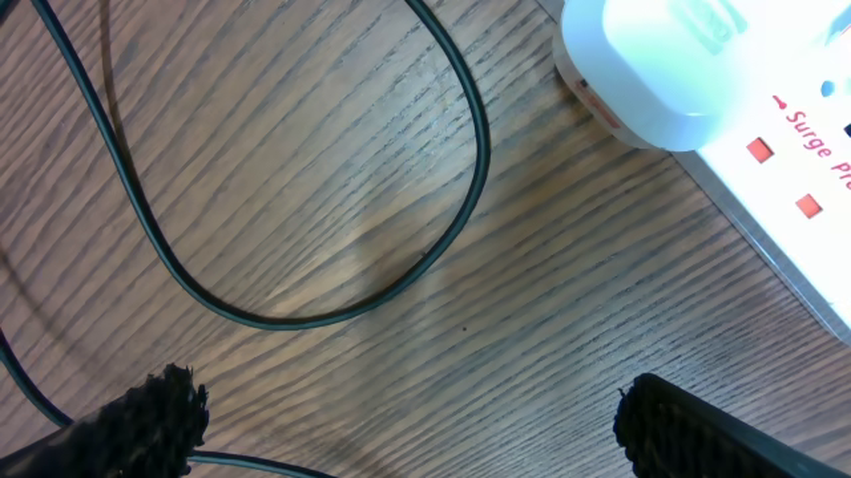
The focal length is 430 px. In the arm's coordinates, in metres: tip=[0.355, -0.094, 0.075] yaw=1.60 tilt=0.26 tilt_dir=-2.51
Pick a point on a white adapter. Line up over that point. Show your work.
White adapter: pixel (710, 79)
Spot straight below the gripper: (453, 279)
Offset right in the image ≈ 0.061 m
Offset up in the image ≈ 0.068 m
Image right, in the arm's axes = (cos(yaw), sin(yaw)) = (cos(1.60), sin(1.60)) = (-0.029, 1.000)
Image up, in the arm's axes = (-sin(yaw), cos(yaw)) = (-1.000, -0.029)
Move = offset right × image right + offset up × image up = 0.061 × (-0.029, 1.000) + 0.068 × (-1.000, -0.029) = (-0.070, 0.059) m
New position = tip + move = (0.355, -0.094) + (-0.070, 0.059) = (0.285, -0.035) m
Distance to move = √((-0.070)² + 0.059²) = 0.092 m
Lined up before the move (within 0.02 m)? 0.092 ≥ 0.02, so no
